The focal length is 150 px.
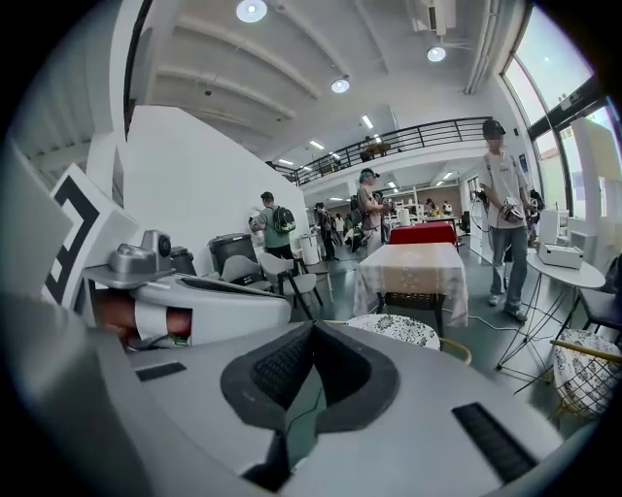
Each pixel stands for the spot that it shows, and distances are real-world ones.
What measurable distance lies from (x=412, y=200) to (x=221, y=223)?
521.4 cm

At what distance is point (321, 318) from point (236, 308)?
5.155ft

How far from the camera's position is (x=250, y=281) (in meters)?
1.80

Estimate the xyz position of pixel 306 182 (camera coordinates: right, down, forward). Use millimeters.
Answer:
(-279, -2556, 5367)

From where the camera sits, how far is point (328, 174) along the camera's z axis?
16.168ft

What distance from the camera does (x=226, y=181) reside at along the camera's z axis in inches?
85.98

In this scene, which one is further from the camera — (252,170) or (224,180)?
(252,170)

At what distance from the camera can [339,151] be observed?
475.2cm

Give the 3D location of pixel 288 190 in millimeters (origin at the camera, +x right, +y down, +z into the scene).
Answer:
(-661, -1505, 3595)

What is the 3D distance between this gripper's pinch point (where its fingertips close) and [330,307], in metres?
1.70

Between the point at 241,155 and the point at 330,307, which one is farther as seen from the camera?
the point at 241,155

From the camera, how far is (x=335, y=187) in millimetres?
5029

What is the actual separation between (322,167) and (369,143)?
1.95 m

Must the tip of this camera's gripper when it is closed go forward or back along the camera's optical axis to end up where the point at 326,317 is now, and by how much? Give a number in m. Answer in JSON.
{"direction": "forward", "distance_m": 1.372}

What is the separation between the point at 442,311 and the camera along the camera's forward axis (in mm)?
732

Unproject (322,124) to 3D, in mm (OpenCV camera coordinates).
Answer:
(304, -4572, 4430)

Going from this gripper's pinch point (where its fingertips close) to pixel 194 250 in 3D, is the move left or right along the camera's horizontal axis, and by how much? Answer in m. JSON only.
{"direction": "left", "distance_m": 1.613}

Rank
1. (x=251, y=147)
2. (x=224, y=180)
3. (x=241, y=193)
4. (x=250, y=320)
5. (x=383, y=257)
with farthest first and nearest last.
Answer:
1. (x=251, y=147)
2. (x=241, y=193)
3. (x=224, y=180)
4. (x=383, y=257)
5. (x=250, y=320)

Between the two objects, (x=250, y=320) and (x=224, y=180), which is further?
(x=224, y=180)

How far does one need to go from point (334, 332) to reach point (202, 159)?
113.42 inches

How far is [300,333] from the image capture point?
90mm

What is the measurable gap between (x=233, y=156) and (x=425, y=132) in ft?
17.50

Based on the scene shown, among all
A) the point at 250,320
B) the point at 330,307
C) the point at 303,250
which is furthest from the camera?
the point at 303,250

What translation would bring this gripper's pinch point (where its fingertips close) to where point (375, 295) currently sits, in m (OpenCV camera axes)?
(0.457, 0.287, 0.892)

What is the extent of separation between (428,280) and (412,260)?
0.547 ft

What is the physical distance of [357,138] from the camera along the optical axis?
4686 millimetres

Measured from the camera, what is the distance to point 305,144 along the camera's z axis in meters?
4.97
